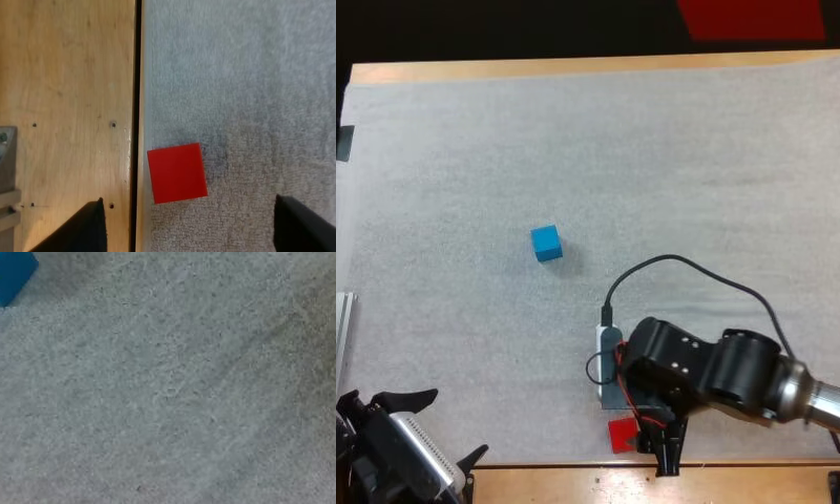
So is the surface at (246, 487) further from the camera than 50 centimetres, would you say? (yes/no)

no

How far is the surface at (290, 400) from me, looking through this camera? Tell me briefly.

41.3 centimetres.

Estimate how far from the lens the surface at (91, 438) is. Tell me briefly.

Roughly 42.6 centimetres from the viewpoint.

